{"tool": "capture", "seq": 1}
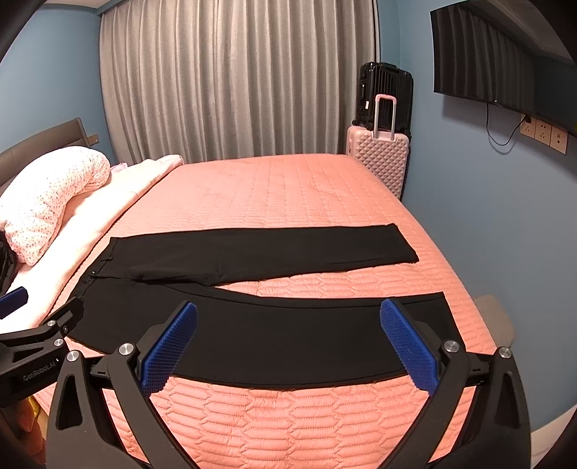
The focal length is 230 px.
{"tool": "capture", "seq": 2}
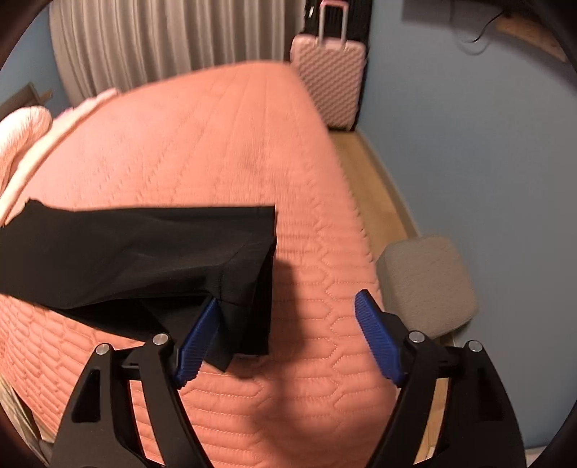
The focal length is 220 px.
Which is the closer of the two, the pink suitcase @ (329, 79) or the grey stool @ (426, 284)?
grey stool
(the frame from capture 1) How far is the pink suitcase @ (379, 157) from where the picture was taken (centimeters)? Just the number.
122.9
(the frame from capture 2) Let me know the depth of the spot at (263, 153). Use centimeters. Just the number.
30.2
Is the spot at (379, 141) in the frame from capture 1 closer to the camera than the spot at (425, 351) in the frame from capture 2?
Nope.
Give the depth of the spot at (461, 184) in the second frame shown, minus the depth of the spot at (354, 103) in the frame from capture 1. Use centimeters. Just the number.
-81.5
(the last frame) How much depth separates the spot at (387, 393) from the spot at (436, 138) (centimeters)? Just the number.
41.7
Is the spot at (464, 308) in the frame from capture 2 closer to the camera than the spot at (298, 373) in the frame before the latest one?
Nope.
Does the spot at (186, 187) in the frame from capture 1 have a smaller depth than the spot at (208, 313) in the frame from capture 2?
Nope.
